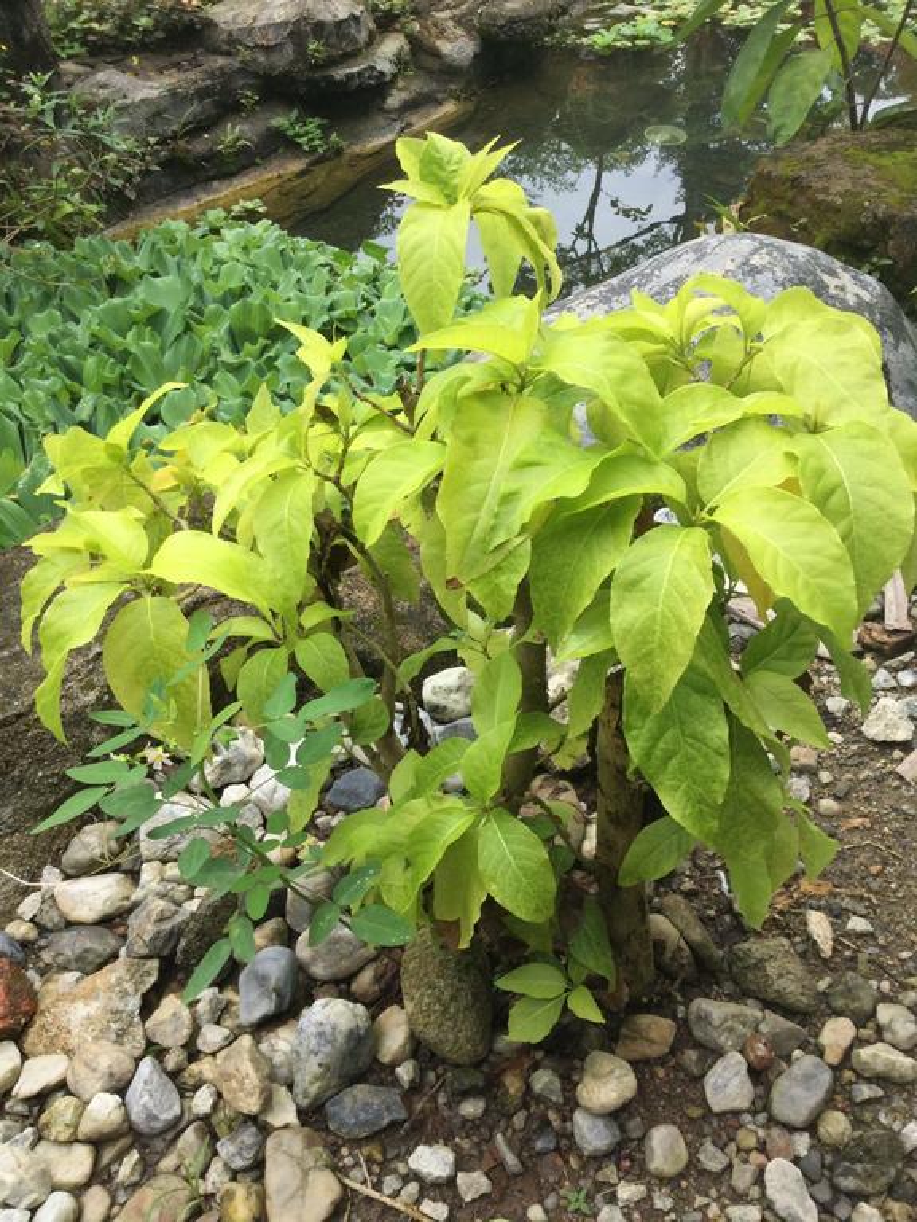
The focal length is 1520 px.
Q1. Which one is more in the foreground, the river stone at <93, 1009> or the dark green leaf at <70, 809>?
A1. dark green leaf

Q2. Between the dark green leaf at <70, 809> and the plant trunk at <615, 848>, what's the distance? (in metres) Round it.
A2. 0.5

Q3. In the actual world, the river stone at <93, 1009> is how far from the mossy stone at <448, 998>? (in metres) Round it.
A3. 0.3

